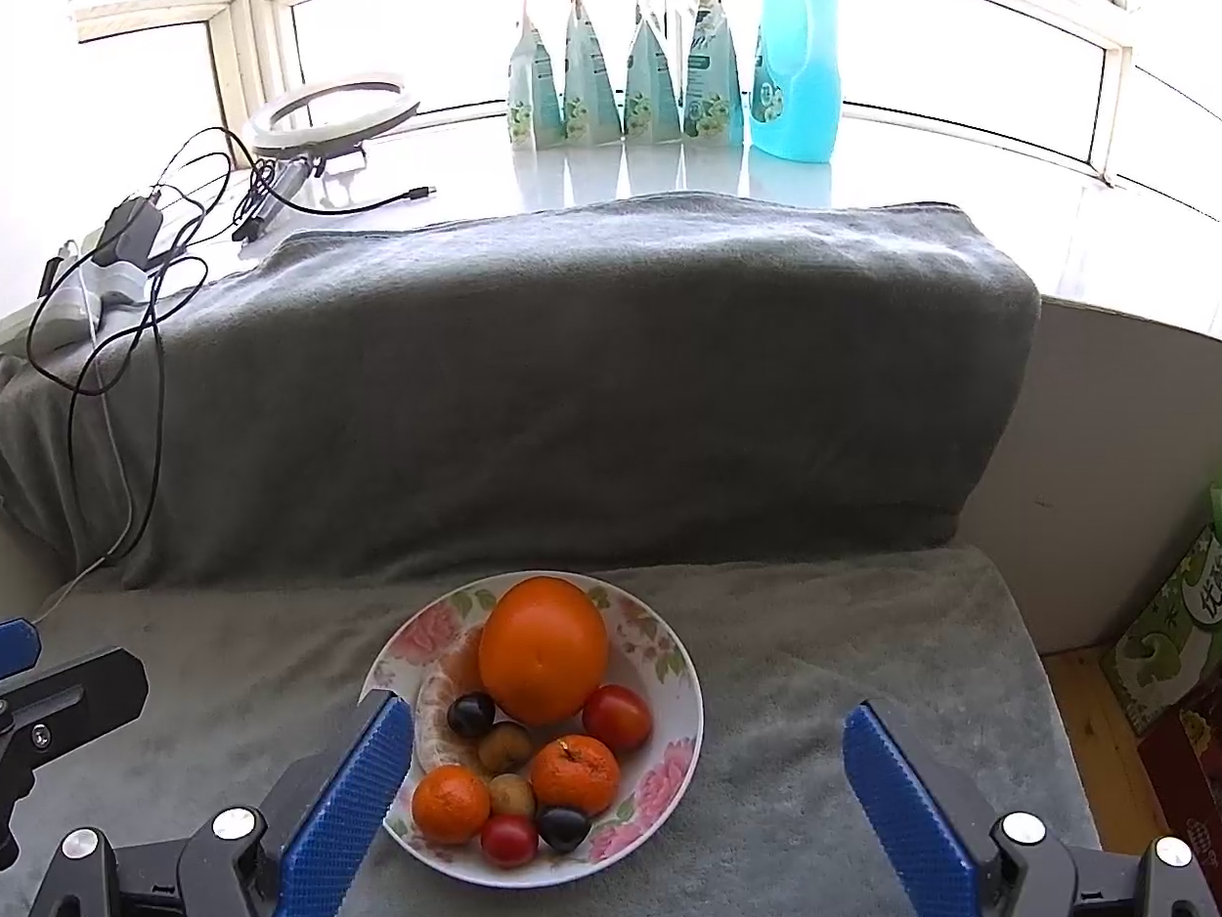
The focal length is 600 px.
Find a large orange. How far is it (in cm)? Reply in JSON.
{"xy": [545, 649], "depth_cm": 27.8}
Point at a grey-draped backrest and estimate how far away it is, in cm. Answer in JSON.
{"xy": [523, 380], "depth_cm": 31.5}
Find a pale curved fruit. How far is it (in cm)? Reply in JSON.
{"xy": [436, 722], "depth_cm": 28.3}
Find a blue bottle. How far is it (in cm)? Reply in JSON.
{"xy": [795, 58], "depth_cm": 41.0}
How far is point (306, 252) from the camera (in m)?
0.310
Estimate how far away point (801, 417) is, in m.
0.332
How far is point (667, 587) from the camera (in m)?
0.375
